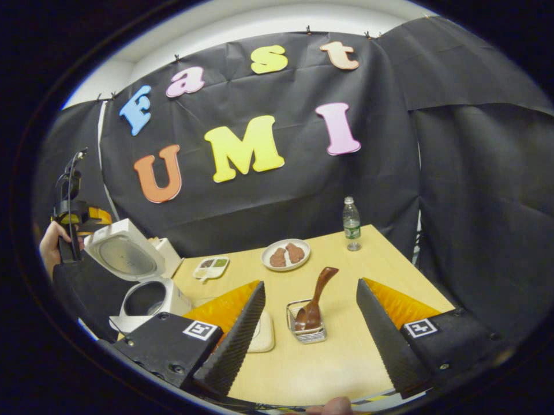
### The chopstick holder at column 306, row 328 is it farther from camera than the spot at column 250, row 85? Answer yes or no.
no

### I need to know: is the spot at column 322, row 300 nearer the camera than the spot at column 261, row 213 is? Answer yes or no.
yes

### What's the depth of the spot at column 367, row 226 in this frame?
78.2 centimeters

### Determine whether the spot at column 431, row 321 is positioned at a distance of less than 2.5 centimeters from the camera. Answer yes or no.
no

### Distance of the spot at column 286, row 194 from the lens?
89.7 centimeters

